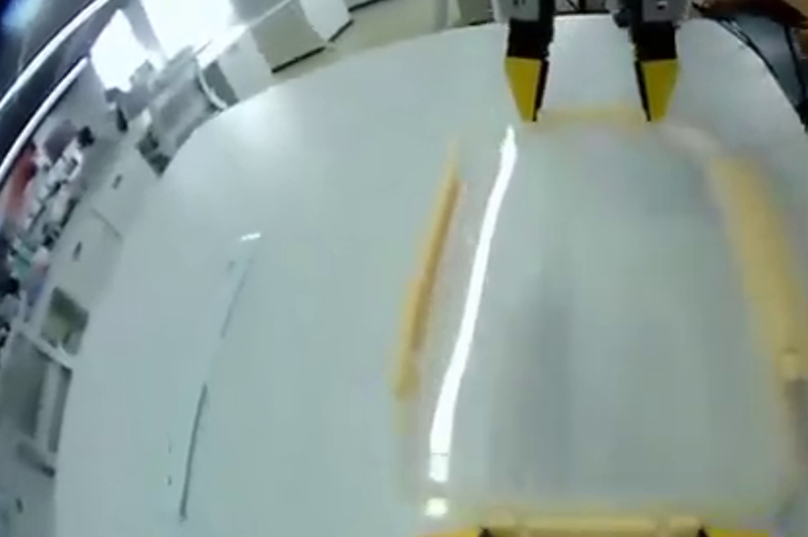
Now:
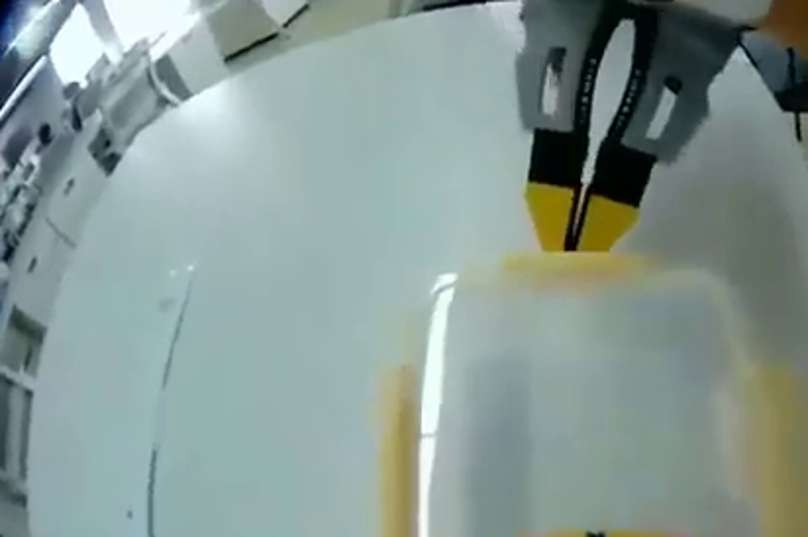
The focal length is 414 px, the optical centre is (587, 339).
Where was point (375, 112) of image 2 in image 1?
[422, 107]
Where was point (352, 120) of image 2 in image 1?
[400, 113]
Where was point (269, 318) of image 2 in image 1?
[323, 268]
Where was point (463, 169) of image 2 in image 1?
[500, 150]
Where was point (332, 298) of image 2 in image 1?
[382, 250]
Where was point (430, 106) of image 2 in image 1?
[471, 102]
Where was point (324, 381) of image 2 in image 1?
[371, 314]
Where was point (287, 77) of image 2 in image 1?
[337, 78]
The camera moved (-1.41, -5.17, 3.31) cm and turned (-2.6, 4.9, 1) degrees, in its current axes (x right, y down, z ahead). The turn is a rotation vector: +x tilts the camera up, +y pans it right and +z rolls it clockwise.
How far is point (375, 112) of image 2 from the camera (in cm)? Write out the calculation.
Match in image 1: (422, 107)
Lens distortion: too large to triangulate
Depth ~ 31.6 cm
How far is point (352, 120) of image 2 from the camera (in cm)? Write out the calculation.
Match in image 1: (400, 113)
Lens distortion: too large to triangulate
Depth ~ 31.3 cm
